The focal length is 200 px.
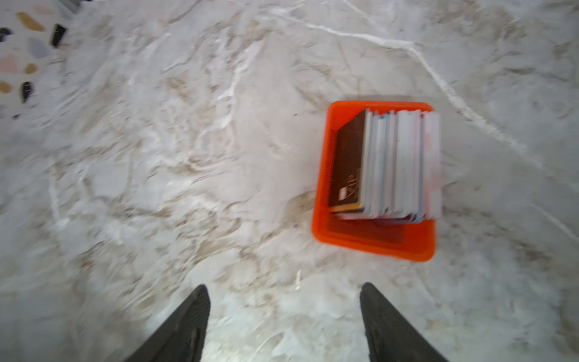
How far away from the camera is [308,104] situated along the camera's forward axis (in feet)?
0.856

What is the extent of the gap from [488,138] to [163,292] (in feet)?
1.254

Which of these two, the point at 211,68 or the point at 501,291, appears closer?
the point at 501,291

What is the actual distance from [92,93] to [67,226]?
0.226 meters

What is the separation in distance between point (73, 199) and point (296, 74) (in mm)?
379

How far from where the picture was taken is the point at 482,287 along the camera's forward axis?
173 mm

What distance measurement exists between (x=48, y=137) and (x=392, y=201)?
562 millimetres

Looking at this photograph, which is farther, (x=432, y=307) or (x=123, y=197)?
(x=123, y=197)

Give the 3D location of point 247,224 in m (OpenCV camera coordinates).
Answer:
(-0.044, 0.049, 0.236)

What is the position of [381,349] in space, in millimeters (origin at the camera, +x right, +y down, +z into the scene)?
(37, 62, 78)

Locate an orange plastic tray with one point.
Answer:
(372, 243)

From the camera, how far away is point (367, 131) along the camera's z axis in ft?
0.594

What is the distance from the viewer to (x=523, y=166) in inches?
7.46

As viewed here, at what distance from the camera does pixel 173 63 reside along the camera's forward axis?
0.342 m

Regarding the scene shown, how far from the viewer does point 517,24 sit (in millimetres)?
226

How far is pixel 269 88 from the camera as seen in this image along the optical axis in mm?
282

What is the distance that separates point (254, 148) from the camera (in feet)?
0.859

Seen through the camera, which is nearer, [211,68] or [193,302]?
[193,302]
